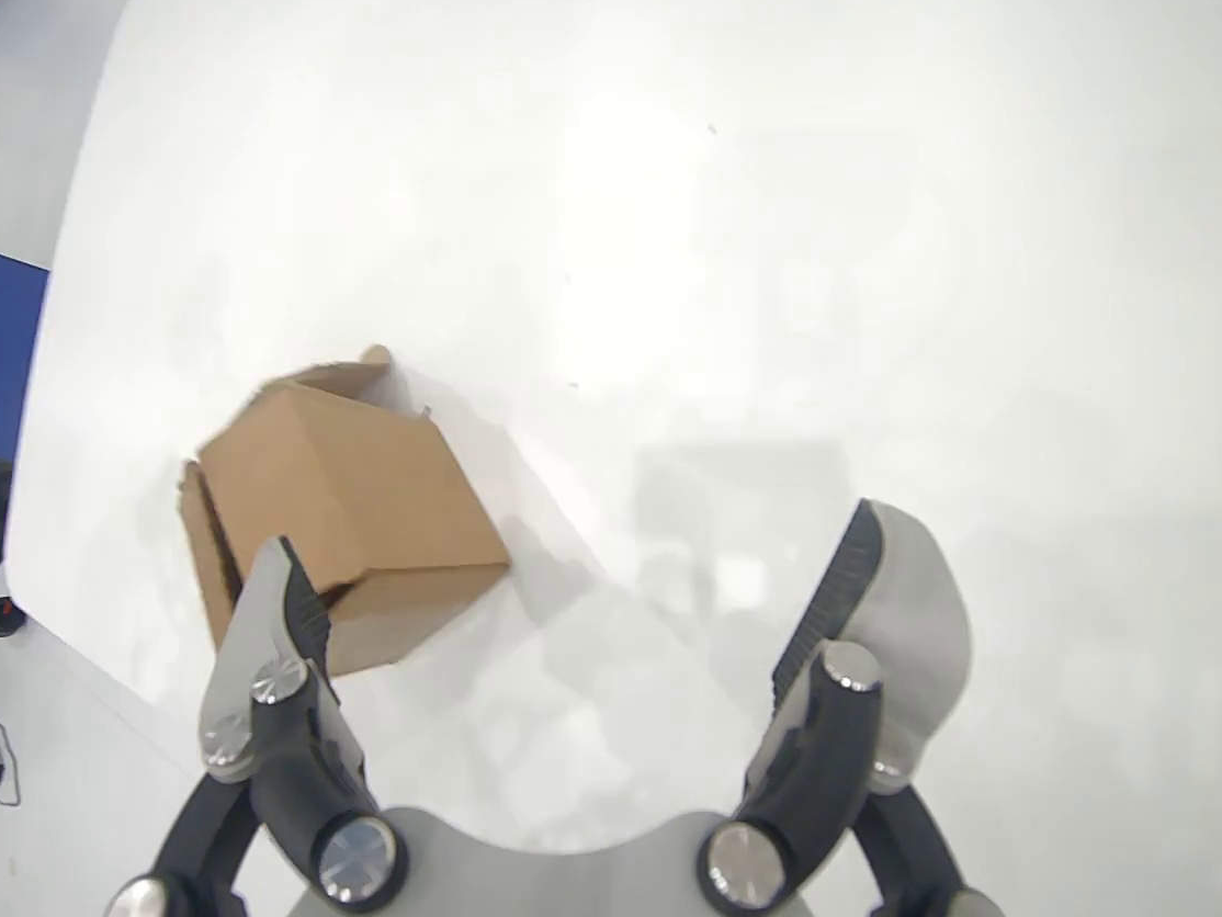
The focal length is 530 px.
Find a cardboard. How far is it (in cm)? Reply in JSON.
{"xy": [385, 524], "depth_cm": 17.3}
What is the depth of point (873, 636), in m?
0.078
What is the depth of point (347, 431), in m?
0.188
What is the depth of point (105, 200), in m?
0.421
